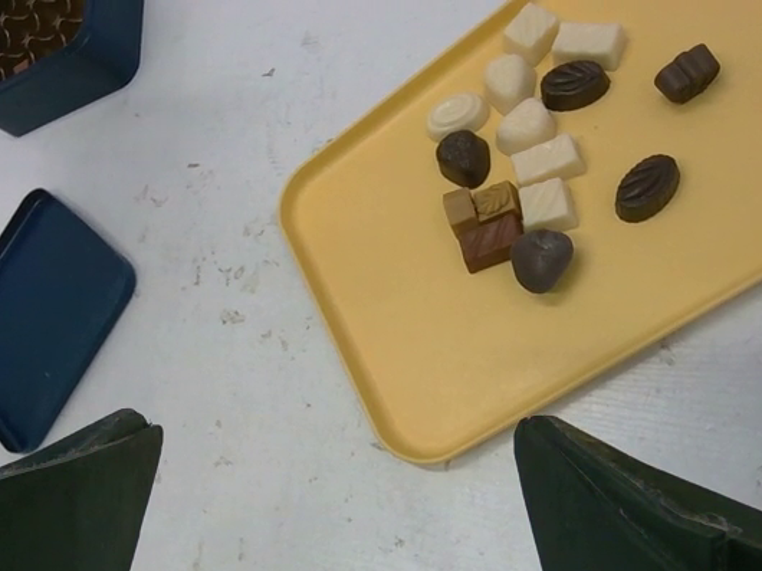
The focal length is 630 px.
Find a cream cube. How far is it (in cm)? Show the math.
Pixel: (590, 42)
Opposite edges: (552, 44), (624, 47)
Span in pixels = √((624 − 552)² + (47 − 44)²) = 72 px
Real span ≈ 3.8 cm
Depth = focal length × real span ÷ span in pixels = 630 × 3.8 ÷ 72 = 33.2 cm
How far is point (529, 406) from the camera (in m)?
0.324
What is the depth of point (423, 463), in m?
0.333
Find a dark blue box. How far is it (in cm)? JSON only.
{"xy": [48, 58], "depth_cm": 52.0}
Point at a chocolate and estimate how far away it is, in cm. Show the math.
Pixel: (649, 186)
Opposite edges: (629, 171), (665, 206)
Span in pixels = √((665 − 629)² + (206 − 171)²) = 50 px
Real span ≈ 2.5 cm
Depth = focal length × real span ÷ span in pixels = 630 × 2.5 ÷ 50 = 31.5 cm
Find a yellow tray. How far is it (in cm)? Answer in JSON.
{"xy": [466, 351], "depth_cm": 34.8}
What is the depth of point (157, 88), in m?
0.537
